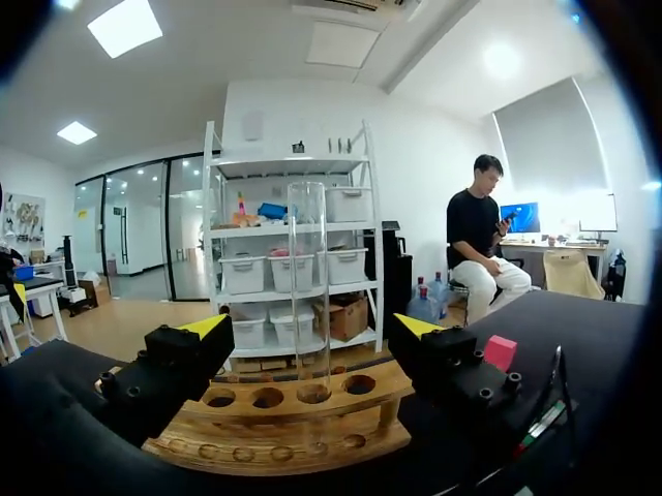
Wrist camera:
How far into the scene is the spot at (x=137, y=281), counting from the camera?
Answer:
The spot at (x=137, y=281) sits about 292 cm away.
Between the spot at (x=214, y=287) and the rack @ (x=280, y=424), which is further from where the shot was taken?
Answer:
Looks like the spot at (x=214, y=287).
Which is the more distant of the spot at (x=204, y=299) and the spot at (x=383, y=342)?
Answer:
That would be the spot at (x=204, y=299).
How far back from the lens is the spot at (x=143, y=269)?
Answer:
About 289 cm.
